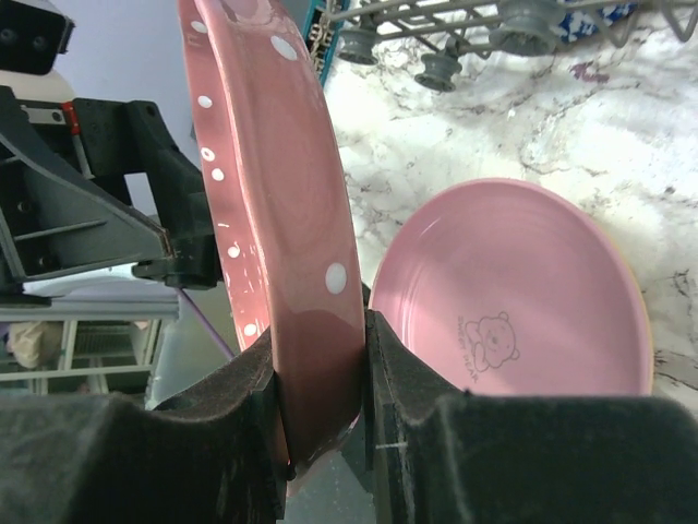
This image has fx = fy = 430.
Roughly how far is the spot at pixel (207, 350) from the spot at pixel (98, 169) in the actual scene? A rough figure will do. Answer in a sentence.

I get 47 cm.

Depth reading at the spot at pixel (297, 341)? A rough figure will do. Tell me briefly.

10 cm, roughly.

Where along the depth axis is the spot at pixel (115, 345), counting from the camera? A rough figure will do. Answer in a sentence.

It's about 275 cm away.

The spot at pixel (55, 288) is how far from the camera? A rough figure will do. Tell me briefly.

52 cm from the camera.

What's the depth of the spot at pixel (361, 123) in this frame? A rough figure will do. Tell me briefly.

Around 41 cm.

